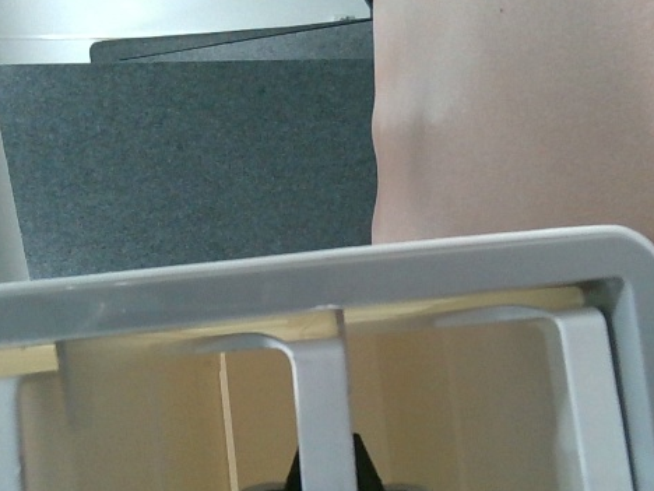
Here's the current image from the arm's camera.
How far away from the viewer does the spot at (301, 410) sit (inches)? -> 4.6 inches
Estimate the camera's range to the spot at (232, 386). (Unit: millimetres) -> 226 millimetres
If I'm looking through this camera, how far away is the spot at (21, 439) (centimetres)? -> 11.1 centimetres
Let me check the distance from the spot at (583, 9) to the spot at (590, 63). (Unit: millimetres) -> 17 millimetres
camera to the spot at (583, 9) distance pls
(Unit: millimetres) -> 165 millimetres
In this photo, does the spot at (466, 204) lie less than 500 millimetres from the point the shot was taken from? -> Yep
